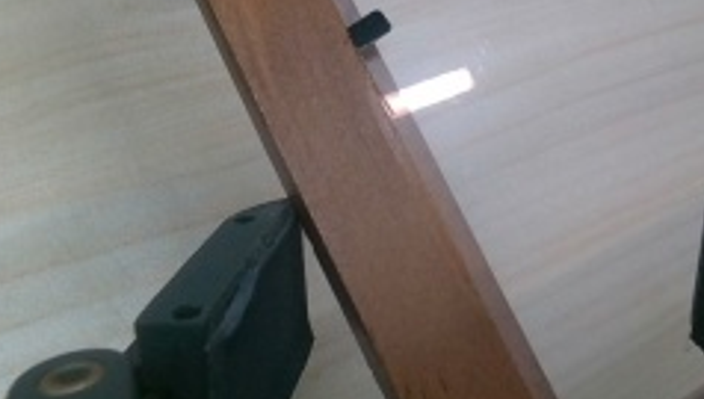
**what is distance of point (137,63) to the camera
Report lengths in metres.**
~0.163m

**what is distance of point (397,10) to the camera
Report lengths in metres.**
~0.185m

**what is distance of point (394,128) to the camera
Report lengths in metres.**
~0.095m

